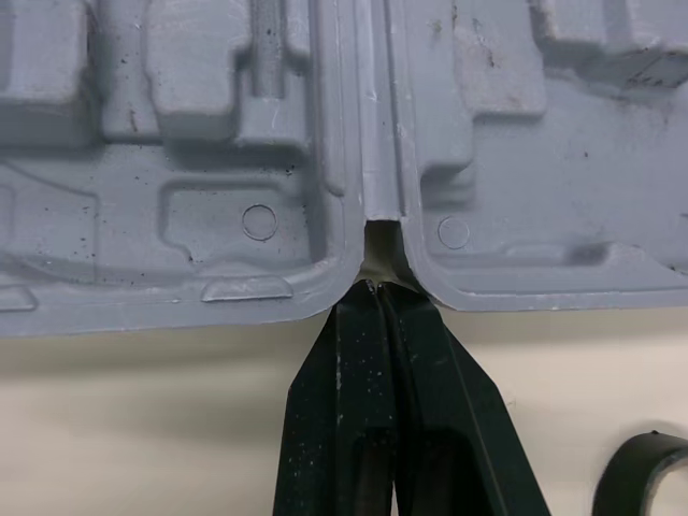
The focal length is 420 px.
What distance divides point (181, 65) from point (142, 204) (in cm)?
3.1

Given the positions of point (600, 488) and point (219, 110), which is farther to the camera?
point (600, 488)

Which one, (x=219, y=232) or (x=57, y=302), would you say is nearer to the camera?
(x=57, y=302)

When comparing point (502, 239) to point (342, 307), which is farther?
point (502, 239)

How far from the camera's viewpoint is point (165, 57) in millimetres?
82

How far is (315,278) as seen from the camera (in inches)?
3.09

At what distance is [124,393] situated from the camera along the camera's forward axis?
3.48 inches

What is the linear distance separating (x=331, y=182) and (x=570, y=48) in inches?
3.14

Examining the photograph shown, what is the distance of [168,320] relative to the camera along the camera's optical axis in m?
0.07

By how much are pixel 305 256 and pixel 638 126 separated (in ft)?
0.36

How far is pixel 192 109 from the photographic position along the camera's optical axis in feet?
0.27

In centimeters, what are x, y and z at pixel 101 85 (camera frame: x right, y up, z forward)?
(-5.3, 3.8, 9.0)

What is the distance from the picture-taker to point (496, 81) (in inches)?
4.15

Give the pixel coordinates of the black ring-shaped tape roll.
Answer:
(645, 473)

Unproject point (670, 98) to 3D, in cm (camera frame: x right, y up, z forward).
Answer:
(10.1, 5.0, 12.8)

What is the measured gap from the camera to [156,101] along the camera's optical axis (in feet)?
0.27

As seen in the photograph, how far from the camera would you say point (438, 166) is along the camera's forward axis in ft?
0.29

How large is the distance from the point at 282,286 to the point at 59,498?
0.06 meters
